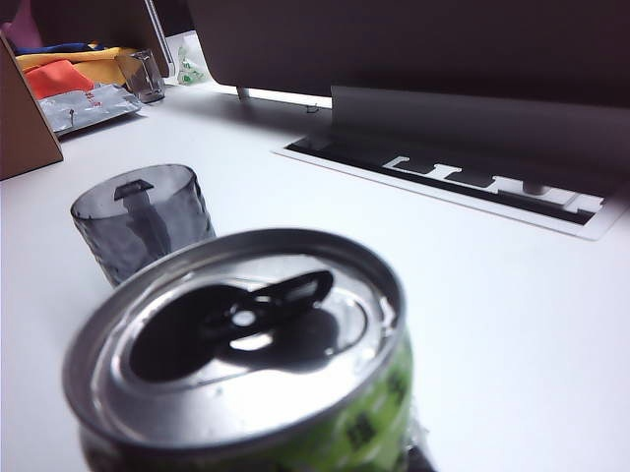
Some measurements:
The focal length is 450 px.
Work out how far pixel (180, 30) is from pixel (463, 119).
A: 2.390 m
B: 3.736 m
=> A
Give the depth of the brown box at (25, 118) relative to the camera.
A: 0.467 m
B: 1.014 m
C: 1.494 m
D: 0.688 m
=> D
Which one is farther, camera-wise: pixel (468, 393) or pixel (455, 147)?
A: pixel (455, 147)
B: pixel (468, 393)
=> A
